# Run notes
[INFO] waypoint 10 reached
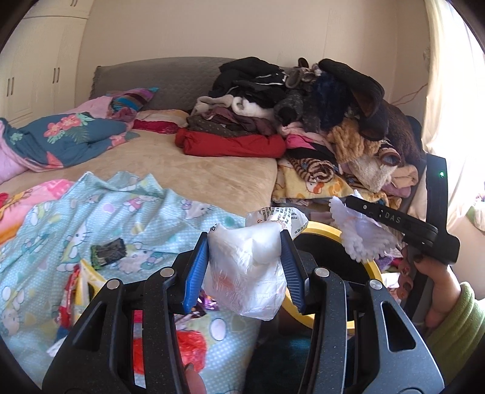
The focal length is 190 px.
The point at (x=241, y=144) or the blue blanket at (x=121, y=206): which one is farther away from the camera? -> Ranking the point at (x=241, y=144) and the blue blanket at (x=121, y=206) by depth, the farther comes out as the point at (x=241, y=144).
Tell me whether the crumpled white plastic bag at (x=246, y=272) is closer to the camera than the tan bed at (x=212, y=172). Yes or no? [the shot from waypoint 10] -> yes
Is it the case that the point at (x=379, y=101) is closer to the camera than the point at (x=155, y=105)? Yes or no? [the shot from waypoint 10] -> yes
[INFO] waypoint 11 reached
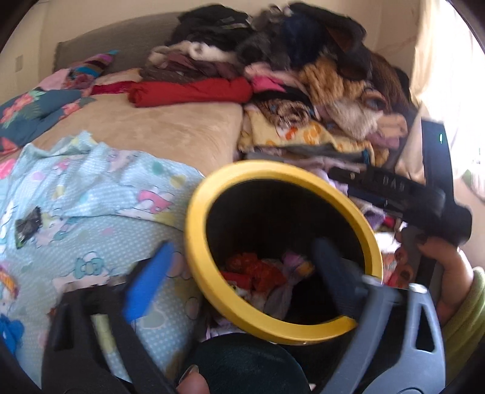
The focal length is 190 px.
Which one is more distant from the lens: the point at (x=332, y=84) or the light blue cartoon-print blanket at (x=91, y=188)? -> Measured from the camera, the farther of the point at (x=332, y=84) and the light blue cartoon-print blanket at (x=91, y=188) is the point at (x=332, y=84).
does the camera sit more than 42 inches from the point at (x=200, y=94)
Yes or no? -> no
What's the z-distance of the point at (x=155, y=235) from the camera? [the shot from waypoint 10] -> The camera is separated from the point at (x=155, y=235) by 13.6 inches.
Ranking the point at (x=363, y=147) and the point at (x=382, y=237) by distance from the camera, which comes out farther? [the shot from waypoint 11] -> Checking the point at (x=363, y=147) against the point at (x=382, y=237), the farther from the camera turns out to be the point at (x=363, y=147).
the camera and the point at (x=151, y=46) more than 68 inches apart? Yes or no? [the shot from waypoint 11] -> no
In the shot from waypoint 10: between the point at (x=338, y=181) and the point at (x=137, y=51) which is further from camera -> Between the point at (x=137, y=51) and the point at (x=338, y=181), the one that lies farther from the camera is the point at (x=137, y=51).
